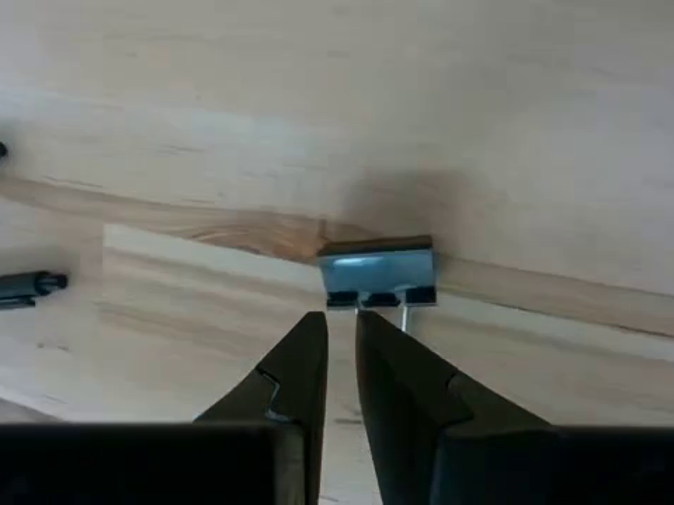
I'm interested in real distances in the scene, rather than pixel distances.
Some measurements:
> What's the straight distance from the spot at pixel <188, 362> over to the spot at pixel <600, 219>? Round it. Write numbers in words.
six inches
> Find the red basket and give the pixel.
not found
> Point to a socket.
no socket in this image
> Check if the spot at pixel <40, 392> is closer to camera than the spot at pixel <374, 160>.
no
